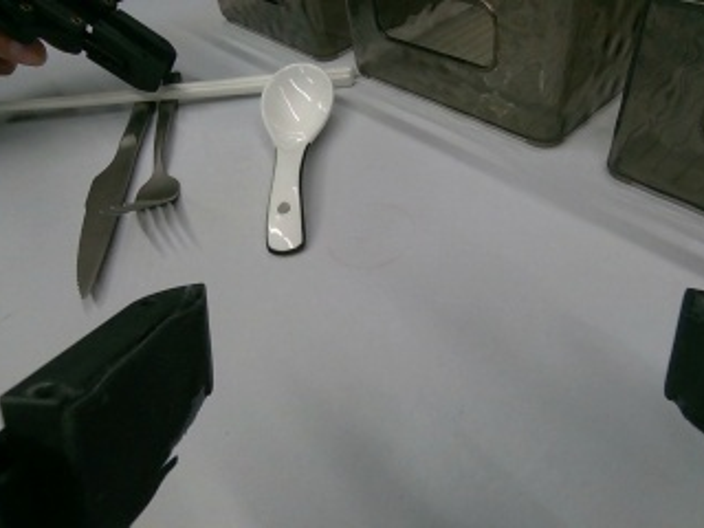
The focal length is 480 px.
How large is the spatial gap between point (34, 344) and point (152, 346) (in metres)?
0.174

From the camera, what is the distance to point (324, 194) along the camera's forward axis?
23.5 centimetres

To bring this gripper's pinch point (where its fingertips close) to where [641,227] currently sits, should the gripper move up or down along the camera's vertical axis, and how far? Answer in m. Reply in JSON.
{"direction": "up", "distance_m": 0.021}

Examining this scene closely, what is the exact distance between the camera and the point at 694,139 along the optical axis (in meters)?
0.173

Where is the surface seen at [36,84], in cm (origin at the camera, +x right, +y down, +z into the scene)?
(-24.9, -14.2, 39.7)

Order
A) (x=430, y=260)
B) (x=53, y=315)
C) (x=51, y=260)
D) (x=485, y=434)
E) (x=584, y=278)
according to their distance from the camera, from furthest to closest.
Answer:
(x=51, y=260), (x=53, y=315), (x=430, y=260), (x=584, y=278), (x=485, y=434)

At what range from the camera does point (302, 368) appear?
0.172 meters

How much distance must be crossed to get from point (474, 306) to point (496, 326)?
0.038ft

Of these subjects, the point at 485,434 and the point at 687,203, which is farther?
the point at 687,203

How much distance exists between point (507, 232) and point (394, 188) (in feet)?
0.196

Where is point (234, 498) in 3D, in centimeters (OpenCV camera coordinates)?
(-3.5, 7.0, 14.6)

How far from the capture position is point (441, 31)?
333mm

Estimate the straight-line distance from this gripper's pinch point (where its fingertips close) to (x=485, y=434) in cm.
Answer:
5.9

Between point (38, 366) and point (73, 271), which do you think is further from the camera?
point (73, 271)

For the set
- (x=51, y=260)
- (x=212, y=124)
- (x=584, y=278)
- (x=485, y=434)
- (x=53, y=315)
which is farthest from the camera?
(x=212, y=124)

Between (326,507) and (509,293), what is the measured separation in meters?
0.095

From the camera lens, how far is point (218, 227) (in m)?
0.234

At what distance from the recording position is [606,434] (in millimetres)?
134

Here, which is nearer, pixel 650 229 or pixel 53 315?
pixel 650 229

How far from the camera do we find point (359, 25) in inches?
11.07

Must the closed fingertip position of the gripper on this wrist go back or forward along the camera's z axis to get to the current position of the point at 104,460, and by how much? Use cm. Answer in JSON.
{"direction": "back", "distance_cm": 5.1}

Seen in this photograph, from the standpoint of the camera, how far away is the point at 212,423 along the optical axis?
0.539ft

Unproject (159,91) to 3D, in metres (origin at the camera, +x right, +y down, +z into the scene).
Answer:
(-0.128, -0.116, 0.329)

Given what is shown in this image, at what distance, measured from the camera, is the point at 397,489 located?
13.7cm

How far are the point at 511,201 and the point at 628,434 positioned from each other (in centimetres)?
10.7

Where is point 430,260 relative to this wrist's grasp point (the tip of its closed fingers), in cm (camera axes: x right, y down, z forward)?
(1.4, -0.8, 8.1)

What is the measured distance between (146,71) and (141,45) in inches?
0.61
